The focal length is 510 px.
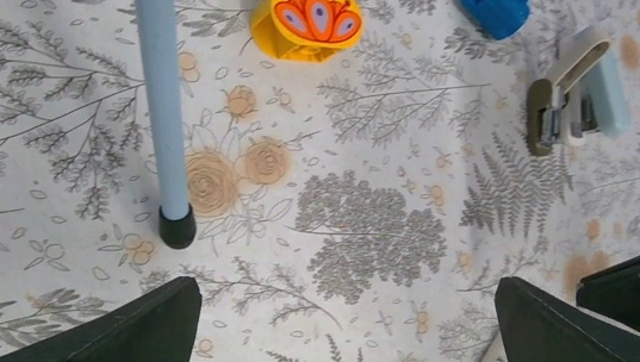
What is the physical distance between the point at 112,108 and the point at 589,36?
36.9 centimetres

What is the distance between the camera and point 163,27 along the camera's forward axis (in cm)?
18.8

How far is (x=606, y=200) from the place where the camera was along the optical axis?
19.93 inches

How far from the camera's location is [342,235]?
0.35 meters

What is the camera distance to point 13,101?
0.862ft

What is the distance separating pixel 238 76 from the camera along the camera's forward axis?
1.056ft

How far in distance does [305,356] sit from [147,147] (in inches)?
6.31

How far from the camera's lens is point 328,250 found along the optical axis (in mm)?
341

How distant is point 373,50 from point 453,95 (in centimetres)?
8.1

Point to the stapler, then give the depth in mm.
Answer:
[569, 93], 457 mm

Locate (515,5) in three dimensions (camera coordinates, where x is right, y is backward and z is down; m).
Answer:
(0.155, -0.403, -0.138)

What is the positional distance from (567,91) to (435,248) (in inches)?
7.75

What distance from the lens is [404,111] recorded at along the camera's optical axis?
1.258 feet

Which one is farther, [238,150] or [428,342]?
[428,342]

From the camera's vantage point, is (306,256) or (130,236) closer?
(130,236)

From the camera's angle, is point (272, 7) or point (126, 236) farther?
point (272, 7)

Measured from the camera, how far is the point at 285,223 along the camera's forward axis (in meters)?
0.33

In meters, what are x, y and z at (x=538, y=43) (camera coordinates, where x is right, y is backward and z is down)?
(0.203, -0.471, -0.128)
